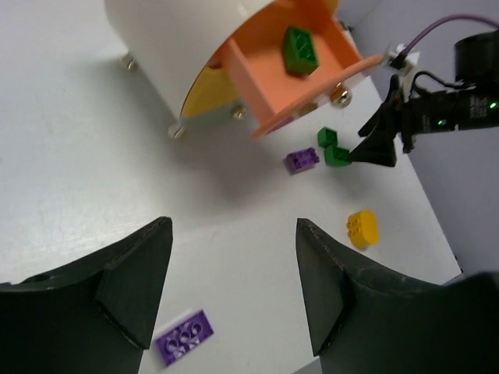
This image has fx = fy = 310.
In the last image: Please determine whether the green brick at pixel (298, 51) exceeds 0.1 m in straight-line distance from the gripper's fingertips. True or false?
true
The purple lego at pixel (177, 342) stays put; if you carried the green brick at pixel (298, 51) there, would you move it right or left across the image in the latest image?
left
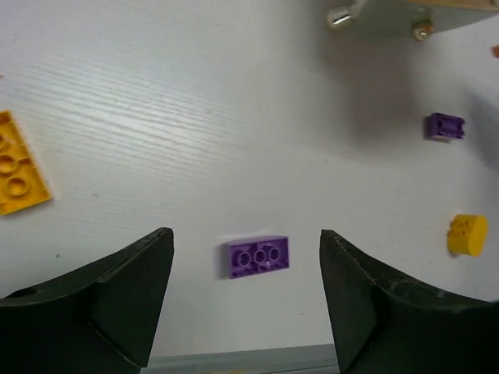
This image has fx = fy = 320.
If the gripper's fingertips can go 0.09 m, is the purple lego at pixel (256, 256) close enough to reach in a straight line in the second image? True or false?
false
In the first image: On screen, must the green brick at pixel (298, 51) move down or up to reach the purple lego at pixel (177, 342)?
down
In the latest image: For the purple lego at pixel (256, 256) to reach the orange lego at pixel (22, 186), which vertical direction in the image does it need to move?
up
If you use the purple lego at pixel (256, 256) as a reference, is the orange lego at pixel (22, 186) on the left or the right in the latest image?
left
